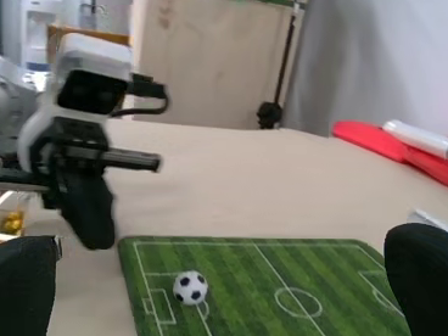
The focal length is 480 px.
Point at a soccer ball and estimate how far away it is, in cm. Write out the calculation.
Pixel: (191, 286)
Opposite edges: (173, 287), (207, 287)
Apparent size = 207 - 173 = 34 px
True size: about 2.2 cm
Depth = focal length * true size / apparent size = 480 * 2.2 / 34 = 31.1 cm
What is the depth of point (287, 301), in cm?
33.5
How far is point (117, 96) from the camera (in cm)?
34.1
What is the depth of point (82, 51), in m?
0.318
